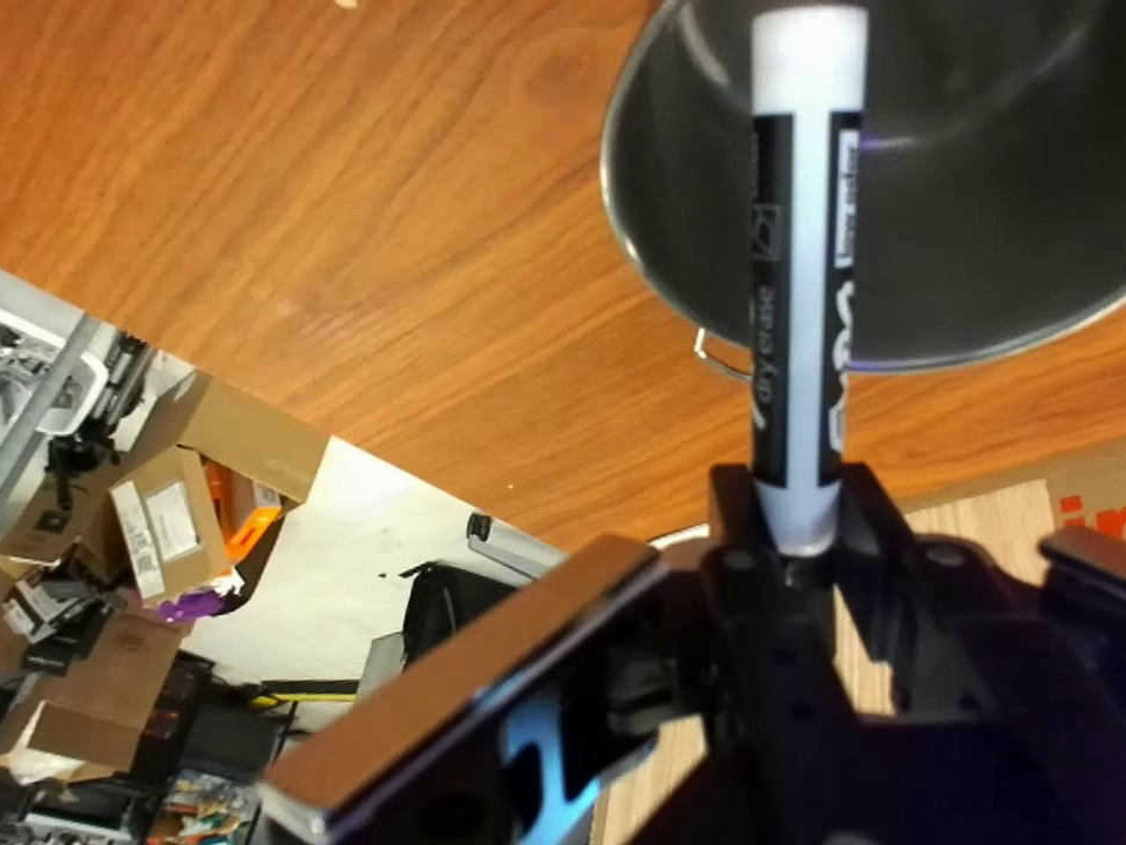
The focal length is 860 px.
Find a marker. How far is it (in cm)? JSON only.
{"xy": [807, 282], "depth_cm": 13.9}
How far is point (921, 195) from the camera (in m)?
0.201
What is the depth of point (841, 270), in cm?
14.0
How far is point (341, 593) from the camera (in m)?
3.024
